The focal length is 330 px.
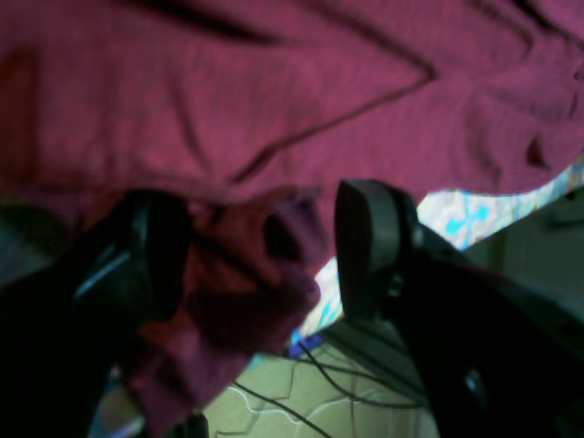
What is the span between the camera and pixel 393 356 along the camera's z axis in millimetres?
289

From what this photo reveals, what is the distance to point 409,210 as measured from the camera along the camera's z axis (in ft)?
0.279

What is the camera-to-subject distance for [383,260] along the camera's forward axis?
83 millimetres

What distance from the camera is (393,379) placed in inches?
11.40

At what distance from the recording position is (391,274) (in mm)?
86

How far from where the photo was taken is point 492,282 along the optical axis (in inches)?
2.59

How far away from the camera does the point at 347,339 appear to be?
0.326 meters

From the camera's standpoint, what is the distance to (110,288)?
0.071 metres
